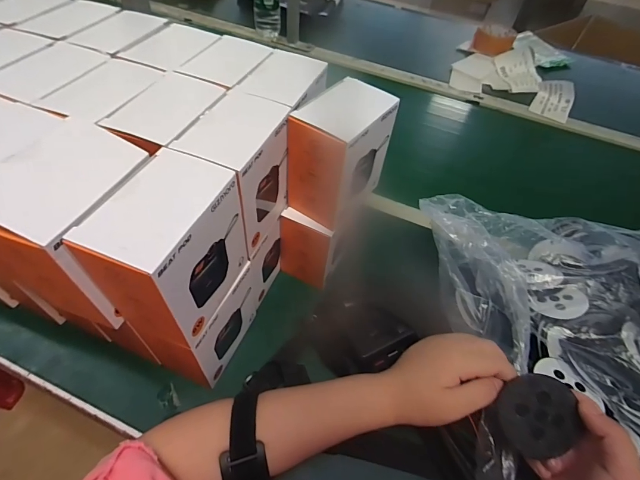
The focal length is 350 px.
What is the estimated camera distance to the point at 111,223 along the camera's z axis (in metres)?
0.217

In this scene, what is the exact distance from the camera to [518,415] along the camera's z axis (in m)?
0.280

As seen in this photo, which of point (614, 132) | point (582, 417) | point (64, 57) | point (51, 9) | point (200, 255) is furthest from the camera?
point (614, 132)

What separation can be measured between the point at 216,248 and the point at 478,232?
11.76 inches

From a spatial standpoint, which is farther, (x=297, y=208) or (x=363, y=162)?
(x=297, y=208)

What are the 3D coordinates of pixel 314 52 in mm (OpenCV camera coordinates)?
(-15, -483, 900)

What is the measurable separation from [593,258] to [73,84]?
580 millimetres

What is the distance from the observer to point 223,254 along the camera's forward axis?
283 millimetres

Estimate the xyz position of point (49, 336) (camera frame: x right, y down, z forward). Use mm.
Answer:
(-303, 109, 392)

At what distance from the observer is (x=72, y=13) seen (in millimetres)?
394

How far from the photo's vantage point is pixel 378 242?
54.3 cm

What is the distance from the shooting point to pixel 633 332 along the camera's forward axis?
370mm

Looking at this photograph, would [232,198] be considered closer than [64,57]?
Yes

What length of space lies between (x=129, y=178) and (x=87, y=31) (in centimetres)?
24.6

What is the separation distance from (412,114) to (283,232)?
0.646 metres

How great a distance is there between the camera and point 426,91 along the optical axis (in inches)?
33.40

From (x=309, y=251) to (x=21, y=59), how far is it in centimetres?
33.2

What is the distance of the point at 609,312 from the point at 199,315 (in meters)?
0.435

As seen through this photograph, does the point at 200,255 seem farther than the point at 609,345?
No

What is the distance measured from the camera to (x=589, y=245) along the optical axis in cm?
45.2

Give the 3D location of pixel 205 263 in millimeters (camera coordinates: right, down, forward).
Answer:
(-84, 17, 256)

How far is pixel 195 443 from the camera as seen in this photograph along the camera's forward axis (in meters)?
0.278

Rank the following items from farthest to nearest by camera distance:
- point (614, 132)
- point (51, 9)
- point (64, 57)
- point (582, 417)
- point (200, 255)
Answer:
point (614, 132) → point (51, 9) → point (64, 57) → point (582, 417) → point (200, 255)
